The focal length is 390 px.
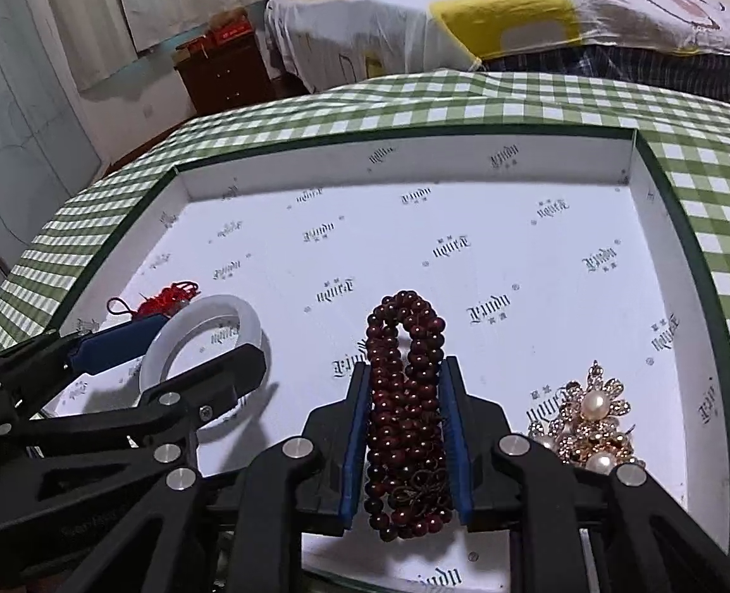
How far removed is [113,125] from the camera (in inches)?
76.75

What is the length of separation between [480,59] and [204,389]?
45.8 centimetres

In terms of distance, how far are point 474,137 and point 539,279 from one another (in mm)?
91

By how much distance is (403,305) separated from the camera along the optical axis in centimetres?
13.4

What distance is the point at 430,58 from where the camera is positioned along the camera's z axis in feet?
1.305

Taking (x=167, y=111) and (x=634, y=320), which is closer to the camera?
(x=634, y=320)

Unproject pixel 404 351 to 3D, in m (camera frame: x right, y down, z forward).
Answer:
(0.014, 0.020, 0.139)

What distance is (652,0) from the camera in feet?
1.458

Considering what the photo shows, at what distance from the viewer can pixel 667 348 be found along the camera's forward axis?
116 millimetres

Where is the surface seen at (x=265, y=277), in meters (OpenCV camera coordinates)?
(-0.054, -0.010, 0.205)

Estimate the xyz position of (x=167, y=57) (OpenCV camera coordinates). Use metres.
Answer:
(-1.240, -1.406, 1.788)

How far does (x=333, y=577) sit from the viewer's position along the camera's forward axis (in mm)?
78

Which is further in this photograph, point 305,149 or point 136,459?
point 305,149

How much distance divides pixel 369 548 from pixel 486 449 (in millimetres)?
63

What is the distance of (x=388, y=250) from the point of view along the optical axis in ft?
0.632

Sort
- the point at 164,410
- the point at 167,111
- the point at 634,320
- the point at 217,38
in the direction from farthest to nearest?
the point at 167,111, the point at 217,38, the point at 634,320, the point at 164,410

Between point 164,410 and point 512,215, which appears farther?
point 512,215

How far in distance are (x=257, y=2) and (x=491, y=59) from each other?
2086 millimetres

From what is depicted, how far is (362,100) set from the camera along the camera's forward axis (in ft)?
1.163

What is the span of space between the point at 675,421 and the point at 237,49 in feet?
7.236

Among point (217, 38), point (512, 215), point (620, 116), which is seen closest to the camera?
point (512, 215)

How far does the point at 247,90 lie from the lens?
6.028 feet

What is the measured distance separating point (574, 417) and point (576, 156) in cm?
14.7
